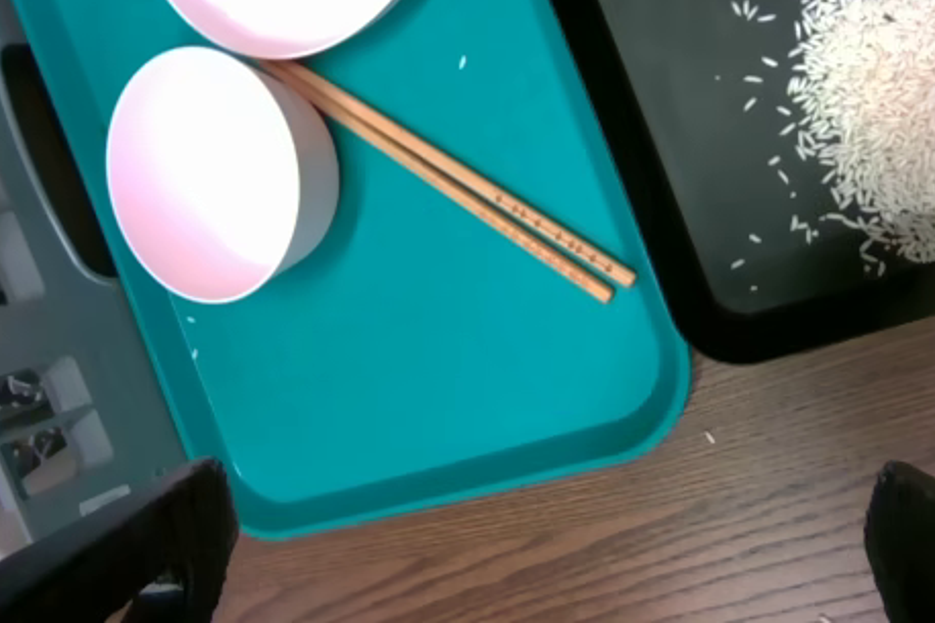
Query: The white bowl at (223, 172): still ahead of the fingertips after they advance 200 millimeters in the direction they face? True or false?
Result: true
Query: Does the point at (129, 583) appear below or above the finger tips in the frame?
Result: below
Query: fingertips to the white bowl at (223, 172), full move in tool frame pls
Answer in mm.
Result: 170 millimeters to the left, 34 millimeters down, 256 millimeters forward
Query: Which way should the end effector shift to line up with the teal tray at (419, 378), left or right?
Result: left
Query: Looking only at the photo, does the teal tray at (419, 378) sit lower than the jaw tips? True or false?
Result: false
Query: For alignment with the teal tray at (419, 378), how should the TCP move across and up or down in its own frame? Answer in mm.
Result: 67 millimeters to the left, 129 millimeters down
